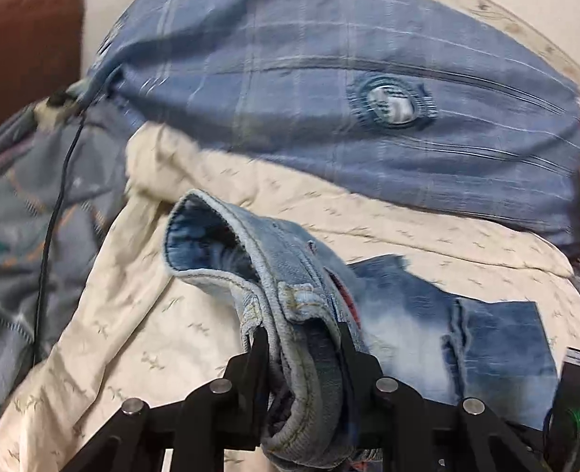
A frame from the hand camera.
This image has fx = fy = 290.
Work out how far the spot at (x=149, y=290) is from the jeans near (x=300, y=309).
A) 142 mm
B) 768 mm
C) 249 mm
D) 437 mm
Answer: C) 249 mm
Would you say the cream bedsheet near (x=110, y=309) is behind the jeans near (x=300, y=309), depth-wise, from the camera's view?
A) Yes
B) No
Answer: A) Yes
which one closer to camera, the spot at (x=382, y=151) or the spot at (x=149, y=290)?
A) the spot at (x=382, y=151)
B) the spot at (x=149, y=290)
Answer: B) the spot at (x=149, y=290)
